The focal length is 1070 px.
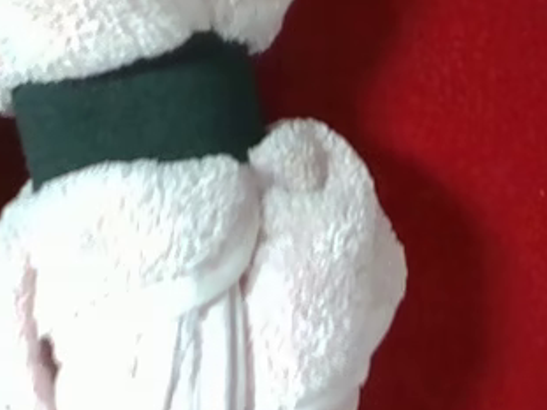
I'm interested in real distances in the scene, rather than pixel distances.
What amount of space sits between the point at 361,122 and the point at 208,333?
100 millimetres

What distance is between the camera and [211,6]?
0.776ft

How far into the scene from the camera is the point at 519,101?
0.29 meters

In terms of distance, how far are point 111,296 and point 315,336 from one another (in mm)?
43

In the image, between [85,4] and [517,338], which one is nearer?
[85,4]

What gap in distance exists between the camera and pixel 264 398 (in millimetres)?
223

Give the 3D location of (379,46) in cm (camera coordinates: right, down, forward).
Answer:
(2.9, -4.4, 29.5)

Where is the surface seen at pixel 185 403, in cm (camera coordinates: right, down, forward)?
(-1.8, 4.0, 21.5)

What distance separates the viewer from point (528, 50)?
0.959ft

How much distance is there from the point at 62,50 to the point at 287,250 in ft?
0.21

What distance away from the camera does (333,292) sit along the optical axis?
0.23m

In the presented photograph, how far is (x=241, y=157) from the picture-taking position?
0.784ft

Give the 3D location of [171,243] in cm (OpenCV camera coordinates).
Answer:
(-2.1, 0.8, 21.7)

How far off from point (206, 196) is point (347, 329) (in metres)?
0.04

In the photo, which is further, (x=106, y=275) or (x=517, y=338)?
(x=517, y=338)

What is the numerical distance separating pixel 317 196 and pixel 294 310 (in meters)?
0.03

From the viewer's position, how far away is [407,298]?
298 millimetres

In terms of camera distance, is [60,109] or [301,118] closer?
[60,109]

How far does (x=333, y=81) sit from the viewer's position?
296 mm

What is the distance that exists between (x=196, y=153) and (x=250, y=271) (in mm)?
28

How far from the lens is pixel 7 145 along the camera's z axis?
0.998 ft
